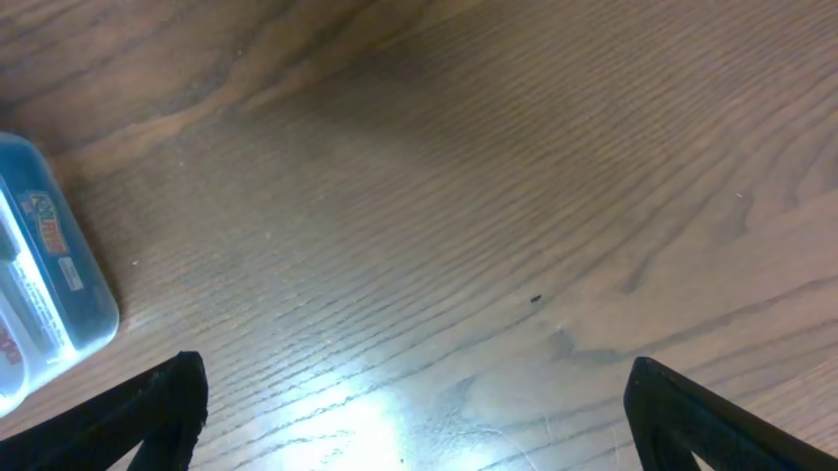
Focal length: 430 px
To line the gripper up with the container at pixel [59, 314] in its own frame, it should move 155 mm left and 37 mm down.
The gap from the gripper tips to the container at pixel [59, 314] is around 178 mm.
